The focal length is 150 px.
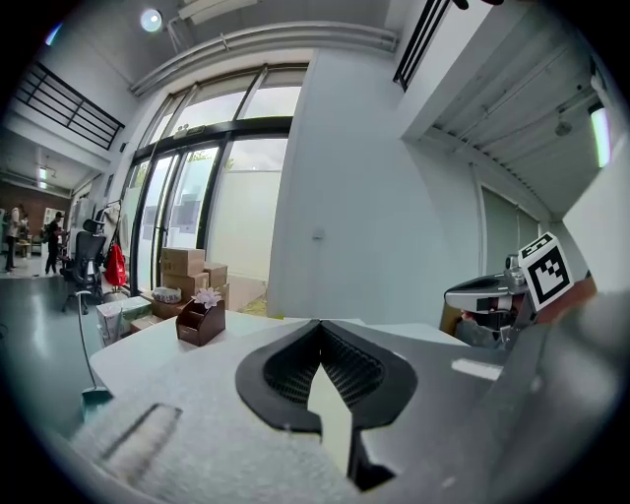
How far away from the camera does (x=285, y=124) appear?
146.1 centimetres

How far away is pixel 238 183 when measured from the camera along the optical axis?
155.1 centimetres

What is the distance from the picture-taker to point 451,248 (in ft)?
3.941

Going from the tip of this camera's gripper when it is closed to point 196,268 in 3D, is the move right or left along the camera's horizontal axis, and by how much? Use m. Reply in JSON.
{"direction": "left", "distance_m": 0.855}

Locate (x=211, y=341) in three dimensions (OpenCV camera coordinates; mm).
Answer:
(-338, 295, 375)

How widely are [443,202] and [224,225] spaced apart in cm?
238.0

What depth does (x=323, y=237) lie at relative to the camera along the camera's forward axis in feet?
3.946

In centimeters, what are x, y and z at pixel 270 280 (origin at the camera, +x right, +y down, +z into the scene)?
(-37.0, 24.4, 115.2)

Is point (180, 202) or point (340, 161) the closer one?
point (340, 161)

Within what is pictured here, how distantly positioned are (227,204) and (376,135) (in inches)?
70.68

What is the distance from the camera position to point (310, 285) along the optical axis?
1.183 metres

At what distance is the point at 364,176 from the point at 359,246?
63.9 centimetres

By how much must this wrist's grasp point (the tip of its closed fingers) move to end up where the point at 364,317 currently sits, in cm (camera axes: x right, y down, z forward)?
(40.4, 52.5, 106.2)

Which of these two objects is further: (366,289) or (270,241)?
(270,241)

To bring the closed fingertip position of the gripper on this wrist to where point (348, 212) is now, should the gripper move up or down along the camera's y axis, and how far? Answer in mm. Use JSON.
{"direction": "up", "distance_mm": 371}

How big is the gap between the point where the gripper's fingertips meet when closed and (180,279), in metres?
1.115

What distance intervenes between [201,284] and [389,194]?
1690mm

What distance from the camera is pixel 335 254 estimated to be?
119.6cm

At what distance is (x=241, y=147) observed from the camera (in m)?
1.585

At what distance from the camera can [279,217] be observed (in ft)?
3.891

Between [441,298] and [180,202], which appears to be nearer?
[441,298]

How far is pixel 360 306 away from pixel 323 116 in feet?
6.287

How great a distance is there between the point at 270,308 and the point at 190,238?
4.494 feet

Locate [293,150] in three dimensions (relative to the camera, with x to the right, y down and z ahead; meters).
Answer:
(-0.209, -0.931, 1.227)

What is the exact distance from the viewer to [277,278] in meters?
1.156
